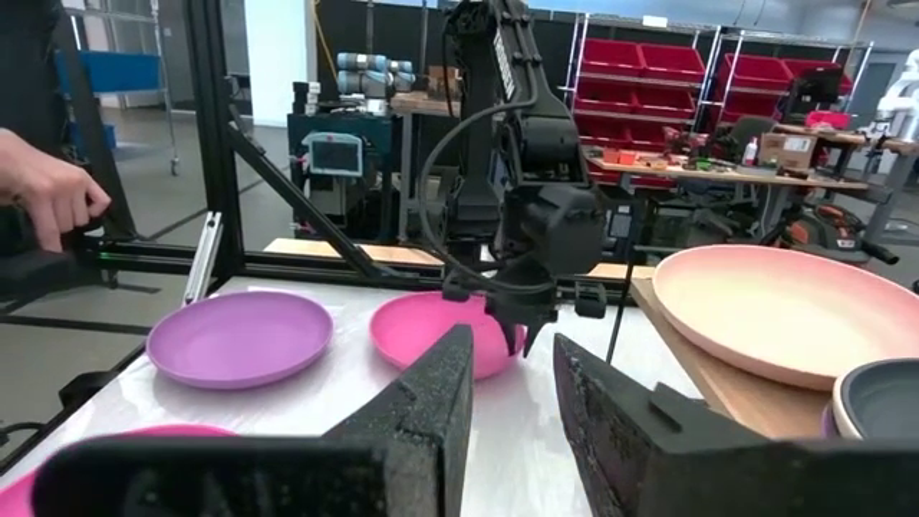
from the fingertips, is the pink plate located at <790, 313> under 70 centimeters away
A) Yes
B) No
A
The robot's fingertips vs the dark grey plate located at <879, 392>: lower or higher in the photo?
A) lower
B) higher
B
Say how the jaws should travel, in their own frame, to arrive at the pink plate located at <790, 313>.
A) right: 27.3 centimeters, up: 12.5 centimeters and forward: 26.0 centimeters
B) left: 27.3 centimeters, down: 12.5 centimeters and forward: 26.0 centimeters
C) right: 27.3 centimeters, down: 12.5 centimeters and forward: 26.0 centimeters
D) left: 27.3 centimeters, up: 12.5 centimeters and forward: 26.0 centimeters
C
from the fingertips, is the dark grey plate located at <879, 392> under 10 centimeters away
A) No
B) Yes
A
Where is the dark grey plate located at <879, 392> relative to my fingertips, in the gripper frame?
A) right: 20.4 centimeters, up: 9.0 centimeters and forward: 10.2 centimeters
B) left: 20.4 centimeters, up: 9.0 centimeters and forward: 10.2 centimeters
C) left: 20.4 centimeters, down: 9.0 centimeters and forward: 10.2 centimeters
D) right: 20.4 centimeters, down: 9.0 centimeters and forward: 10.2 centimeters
D
